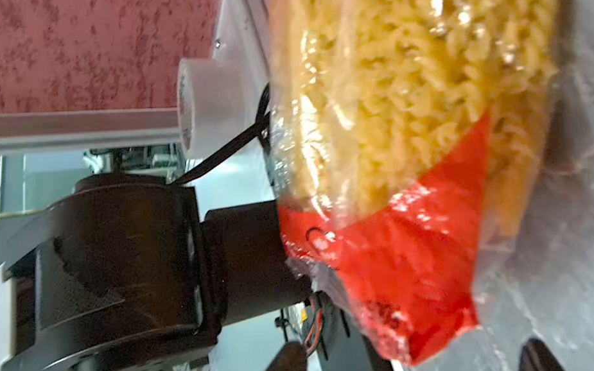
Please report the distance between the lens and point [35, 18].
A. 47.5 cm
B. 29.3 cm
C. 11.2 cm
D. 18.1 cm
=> A
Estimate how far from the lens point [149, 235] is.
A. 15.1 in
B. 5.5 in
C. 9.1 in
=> C
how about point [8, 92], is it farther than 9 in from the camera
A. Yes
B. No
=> A
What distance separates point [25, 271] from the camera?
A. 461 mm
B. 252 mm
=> B
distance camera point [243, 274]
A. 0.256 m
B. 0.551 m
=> A
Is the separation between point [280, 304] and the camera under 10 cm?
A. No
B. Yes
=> A
